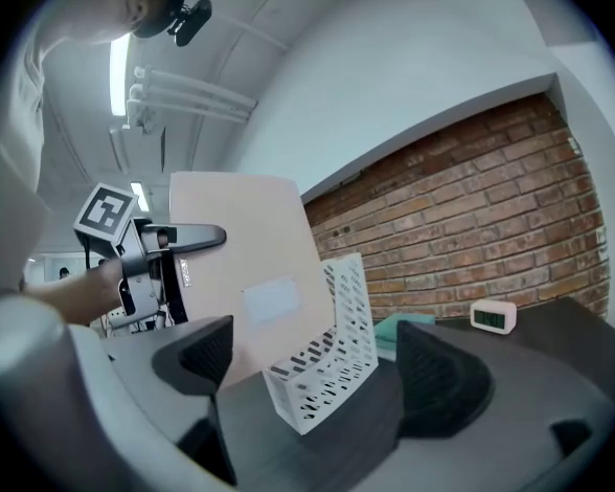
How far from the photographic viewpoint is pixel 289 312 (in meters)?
0.249

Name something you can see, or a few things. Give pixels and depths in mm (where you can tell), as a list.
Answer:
- holder [324,344]
- folder [242,277]: 218 mm

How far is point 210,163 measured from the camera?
8.072ft

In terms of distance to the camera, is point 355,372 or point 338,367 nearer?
point 338,367

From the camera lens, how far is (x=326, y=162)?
2.174 ft

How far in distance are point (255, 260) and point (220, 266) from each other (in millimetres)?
54

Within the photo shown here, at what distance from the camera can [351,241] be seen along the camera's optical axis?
74.3 centimetres

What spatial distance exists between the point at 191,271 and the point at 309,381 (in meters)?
0.243

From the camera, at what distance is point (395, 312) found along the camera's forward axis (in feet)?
1.918

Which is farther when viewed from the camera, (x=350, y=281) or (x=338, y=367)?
(x=350, y=281)

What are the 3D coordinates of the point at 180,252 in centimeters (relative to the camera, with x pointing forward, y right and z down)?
(17.0, -16.2, 1.0)

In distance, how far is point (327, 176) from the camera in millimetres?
663

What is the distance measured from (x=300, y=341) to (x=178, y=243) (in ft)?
0.767

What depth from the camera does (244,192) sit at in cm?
25.3

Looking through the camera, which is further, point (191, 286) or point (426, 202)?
point (426, 202)

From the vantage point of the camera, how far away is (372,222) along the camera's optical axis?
25.94 inches

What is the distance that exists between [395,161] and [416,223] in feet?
0.904

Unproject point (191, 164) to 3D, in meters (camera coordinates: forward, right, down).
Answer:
(2.300, -2.111, -1.455)
